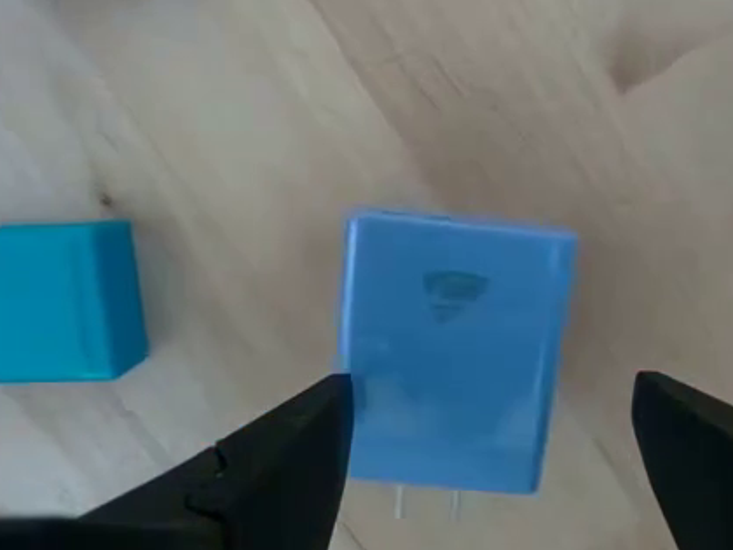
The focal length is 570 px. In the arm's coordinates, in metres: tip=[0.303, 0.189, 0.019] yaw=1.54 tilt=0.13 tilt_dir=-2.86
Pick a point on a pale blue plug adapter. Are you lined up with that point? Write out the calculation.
Pale blue plug adapter: pixel (454, 346)
Spot straight below the gripper: (501, 398)
Error right in the image ≈ -0.009 m
Error up in the image ≈ 0.011 m
Image right, in the arm's axes = (cos(yaw), sin(yaw)) = (cos(1.54), sin(1.54)) = (0.031, 1.000)
Image up, in the arm's axes = (-sin(yaw), cos(yaw)) = (-1.000, 0.031)
Move = error right × image right + error up × image up = -0.009 × (0.031, 1.000) + 0.011 × (-1.000, 0.031) = (-0.011, -0.009) m
Goal = tip + move = (0.303, 0.189) + (-0.011, -0.009) = (0.292, 0.180) m
Distance to move = √((-0.011)² + (-0.009)²) = 0.014 m
Lined up (within 0.02 m)? 0.014 < 0.02, so yes
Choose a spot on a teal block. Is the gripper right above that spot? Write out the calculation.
Teal block: pixel (11, 301)
Spot straight below the gripper: (501, 398)
Error right in the image ≈ -0.104 m
Error up in the image ≈ 0.016 m
Image right, in the arm's axes = (cos(yaw), sin(yaw)) = (cos(1.54), sin(1.54)) = (0.031, 1.000)
Image up, in the arm's axes = (-sin(yaw), cos(yaw)) = (-1.000, 0.031)
Move = error right × image right + error up × image up = -0.104 × (0.031, 1.000) + 0.016 × (-1.000, 0.031) = (-0.019, -0.104) m
Goal = tip + move = (0.303, 0.189) + (-0.019, -0.104) = (0.284, 0.085) m
Distance to move = √((-0.019)² + (-0.104)²) = 0.106 m
Lined up (within 0.02 m)? 0.106 ≥ 0.02, so no
